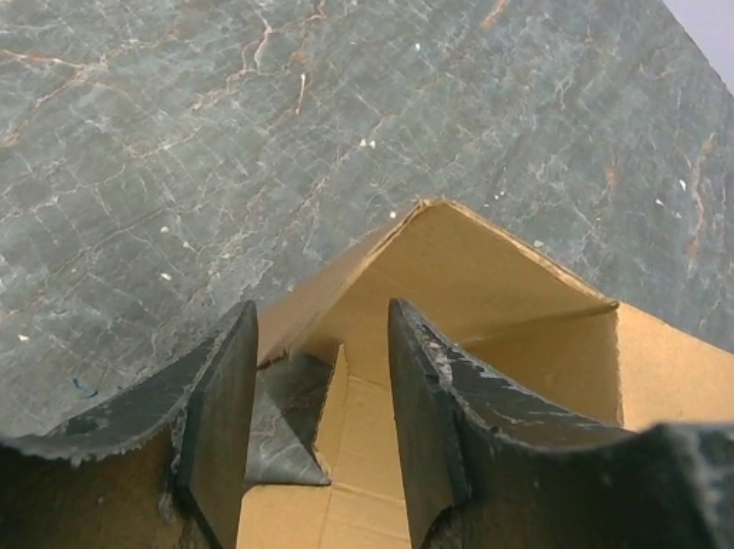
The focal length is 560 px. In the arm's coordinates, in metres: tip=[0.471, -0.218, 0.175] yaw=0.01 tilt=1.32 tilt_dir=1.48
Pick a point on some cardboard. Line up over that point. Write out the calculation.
Cardboard: pixel (583, 348)
Spot straight below the gripper: (207, 395)
Error right in the image ≈ 0.081 m
Error up in the image ≈ -0.007 m, ignoring height (the point only appears above the landing spot because of the viewpoint)
Image right, in the arm's axes = (cos(yaw), sin(yaw)) = (cos(0.01), sin(0.01)) = (1.000, 0.010)
Image up, in the arm's axes = (-sin(yaw), cos(yaw)) = (-0.010, 1.000)
Move = error right · image right + error up · image up = 0.081 · (1.000, 0.010) + (-0.007) · (-0.010, 1.000) = (0.081, -0.006) m
Target = tip + move = (0.471, -0.218) + (0.081, -0.006) = (0.552, -0.224) m
Length of the move = √(0.081² + (-0.006)²) = 0.081 m
Lined up before moving (within 0.02 m)? 0.081 ≥ 0.02, so no
